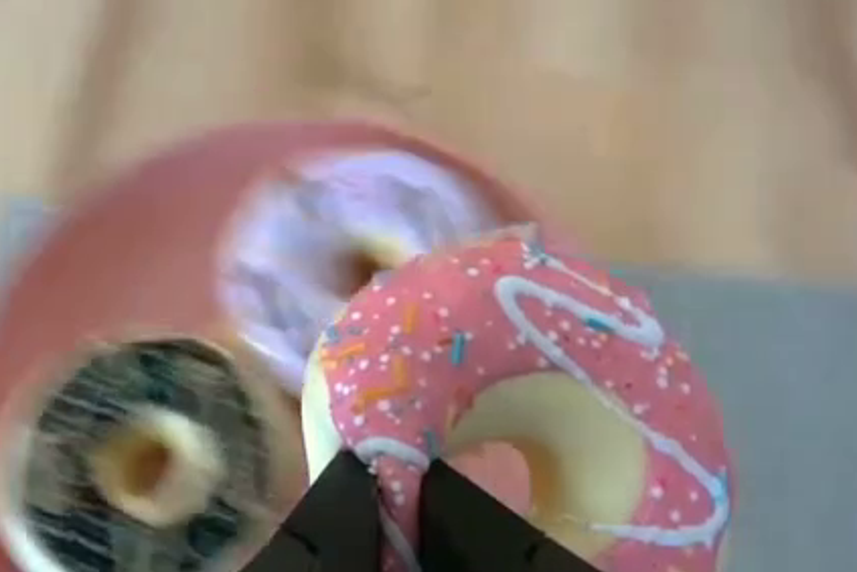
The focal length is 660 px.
Q1. Is the pink-iced donut seen at x=537, y=400 sitting left or right of the fingertips?
A1. right

Q2. In the wrist camera image, does the gripper need to move up or down to point straight at the pink-iced donut seen at x=537, y=400?
A2. up

Q3. At what distance from the camera does the pink-iced donut seen at x=537, y=400 appear (centimeters)? A rough figure will do.
A3. 11 centimetres

